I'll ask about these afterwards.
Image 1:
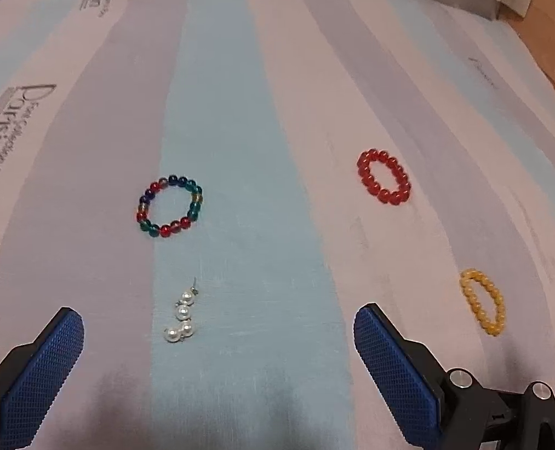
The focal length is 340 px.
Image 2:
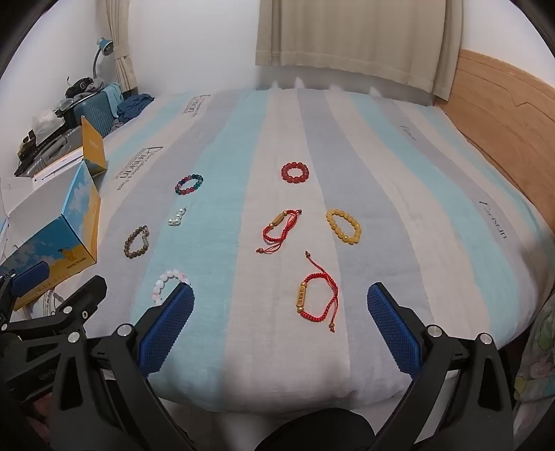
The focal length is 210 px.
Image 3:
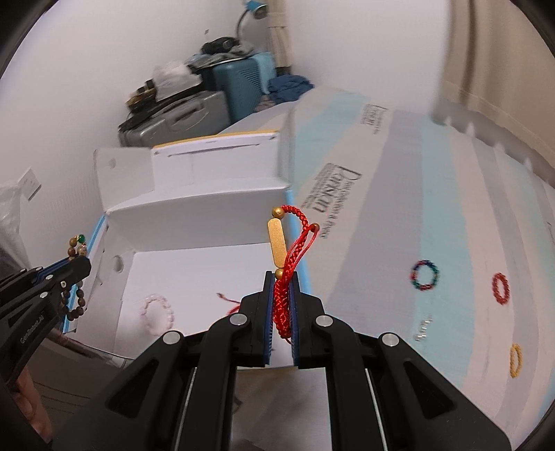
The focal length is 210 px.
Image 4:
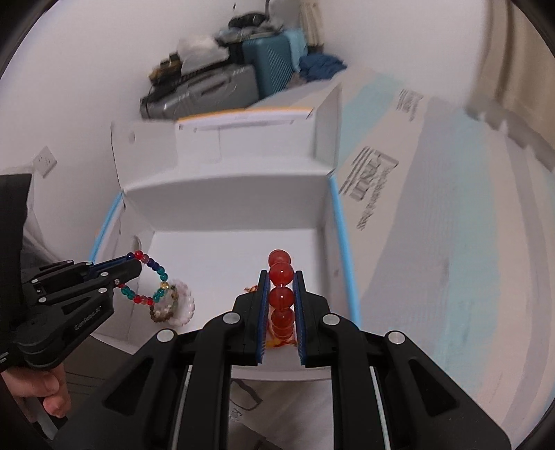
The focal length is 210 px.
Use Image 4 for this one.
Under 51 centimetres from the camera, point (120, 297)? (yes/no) Yes.
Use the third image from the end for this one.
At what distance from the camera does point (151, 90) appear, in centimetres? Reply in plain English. It's 98.4 centimetres away.
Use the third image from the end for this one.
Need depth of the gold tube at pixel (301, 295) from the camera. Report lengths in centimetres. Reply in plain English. Looks like 26.2 centimetres.
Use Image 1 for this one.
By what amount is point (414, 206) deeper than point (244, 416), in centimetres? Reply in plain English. Just about 15.0 centimetres.
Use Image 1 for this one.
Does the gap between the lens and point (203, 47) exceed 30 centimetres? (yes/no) Yes.
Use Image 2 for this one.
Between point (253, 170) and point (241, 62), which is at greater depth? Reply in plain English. Point (241, 62) is deeper.
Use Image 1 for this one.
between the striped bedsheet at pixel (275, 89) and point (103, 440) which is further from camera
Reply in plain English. The striped bedsheet at pixel (275, 89).
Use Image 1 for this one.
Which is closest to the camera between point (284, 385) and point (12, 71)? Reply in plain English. Point (284, 385) is the nearer one.
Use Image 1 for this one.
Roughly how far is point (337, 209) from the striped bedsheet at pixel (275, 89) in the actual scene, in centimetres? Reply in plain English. Estimated: 22.1 centimetres.
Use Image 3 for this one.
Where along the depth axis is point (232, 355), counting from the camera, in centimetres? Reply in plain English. I'd say 6.0 centimetres.
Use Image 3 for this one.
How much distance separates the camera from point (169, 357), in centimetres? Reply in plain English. About 5.0 centimetres from the camera.
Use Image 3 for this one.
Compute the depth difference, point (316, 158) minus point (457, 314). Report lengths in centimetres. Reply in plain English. Close to 32.9 centimetres.
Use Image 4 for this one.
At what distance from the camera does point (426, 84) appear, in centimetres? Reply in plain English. I'd say 70.5 centimetres.
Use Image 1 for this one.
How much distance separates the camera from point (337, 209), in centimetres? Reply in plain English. Its depth is about 32.8 centimetres.
